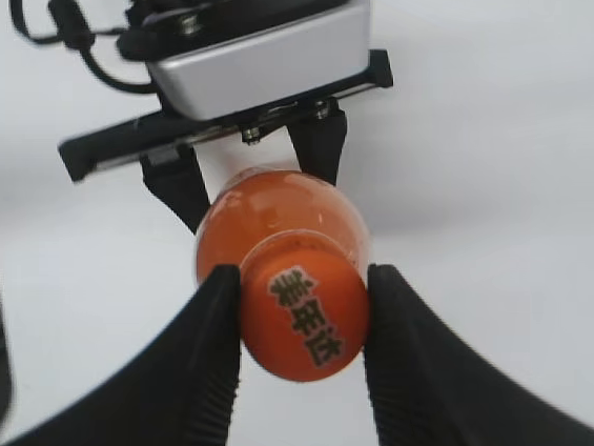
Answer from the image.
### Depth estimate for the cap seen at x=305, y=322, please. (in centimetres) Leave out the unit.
11.0

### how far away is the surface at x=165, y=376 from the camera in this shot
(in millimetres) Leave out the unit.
78

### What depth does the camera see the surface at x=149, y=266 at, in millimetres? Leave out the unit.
348

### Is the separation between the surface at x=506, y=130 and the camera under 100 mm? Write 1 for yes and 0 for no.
0

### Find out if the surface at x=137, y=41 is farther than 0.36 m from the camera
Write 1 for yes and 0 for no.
0

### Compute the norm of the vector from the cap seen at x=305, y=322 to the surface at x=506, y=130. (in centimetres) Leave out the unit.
29.9

